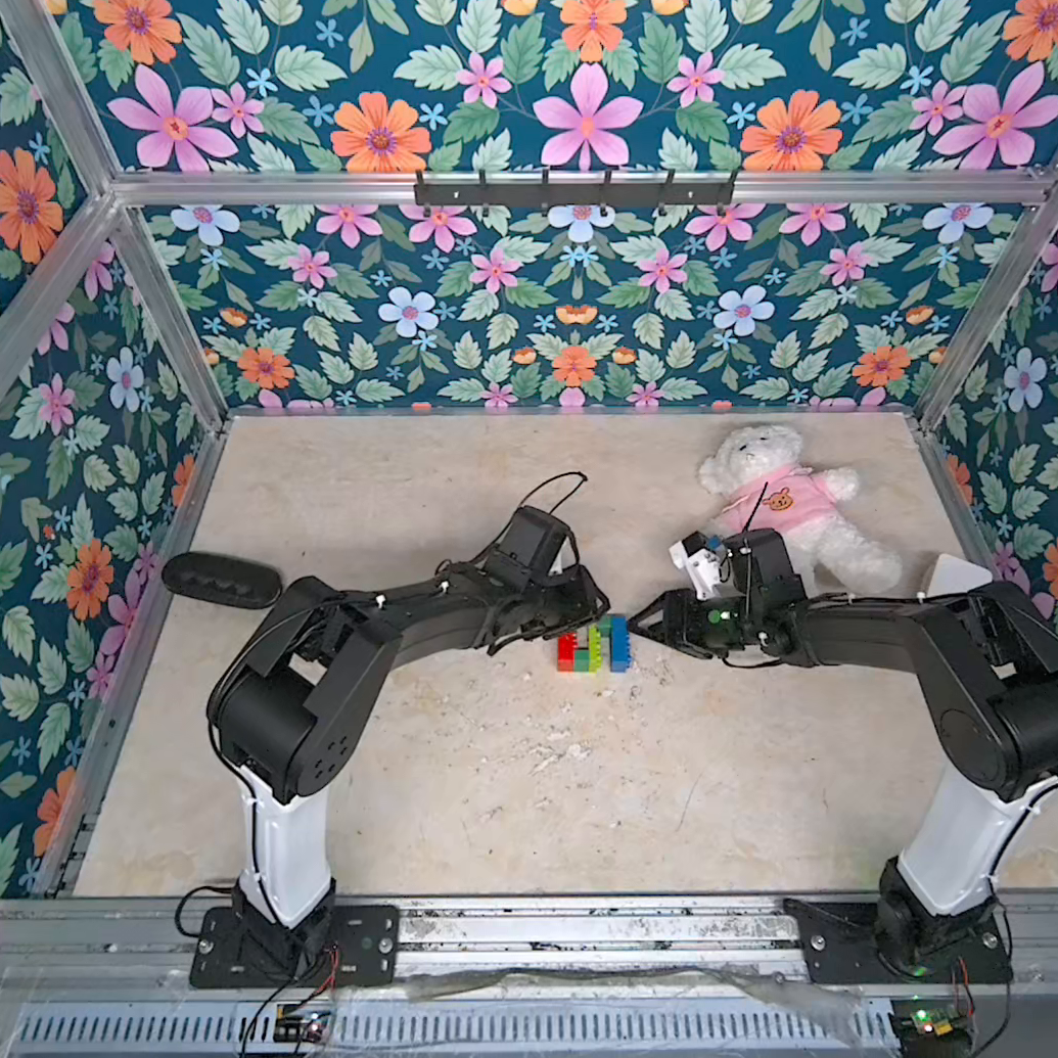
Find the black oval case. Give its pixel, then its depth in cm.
(231, 581), 98.5 cm
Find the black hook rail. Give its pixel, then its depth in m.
(427, 193), 0.929 m
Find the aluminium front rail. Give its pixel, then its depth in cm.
(45, 975), 73.9 cm
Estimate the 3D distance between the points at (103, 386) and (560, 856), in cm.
81.2
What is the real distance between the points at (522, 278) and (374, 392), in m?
0.33
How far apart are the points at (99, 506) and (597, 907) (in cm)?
77.9
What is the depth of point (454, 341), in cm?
115.8
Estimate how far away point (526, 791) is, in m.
0.85
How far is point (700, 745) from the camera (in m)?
0.89
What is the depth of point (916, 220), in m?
1.00
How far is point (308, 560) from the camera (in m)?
1.05
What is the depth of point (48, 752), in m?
0.87
